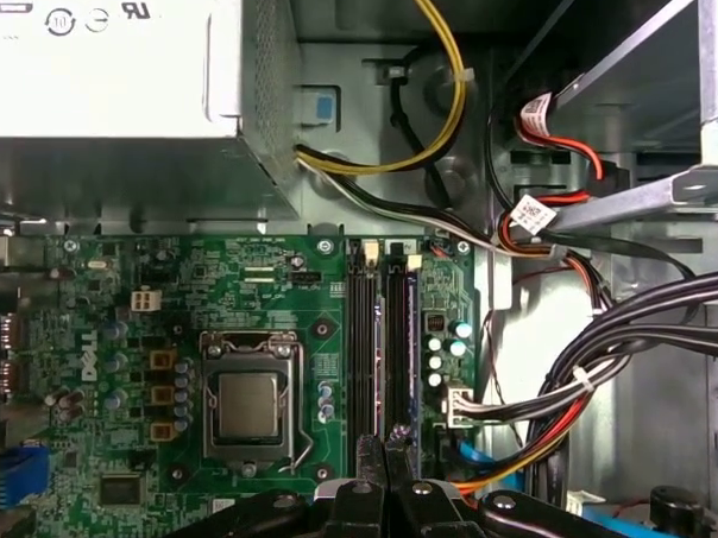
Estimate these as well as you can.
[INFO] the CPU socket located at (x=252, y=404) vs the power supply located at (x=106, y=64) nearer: The power supply
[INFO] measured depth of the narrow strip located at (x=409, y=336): 23.3 cm
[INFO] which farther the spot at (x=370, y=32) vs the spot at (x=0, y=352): The spot at (x=370, y=32)
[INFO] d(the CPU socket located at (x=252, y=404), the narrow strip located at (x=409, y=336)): 8.7 cm
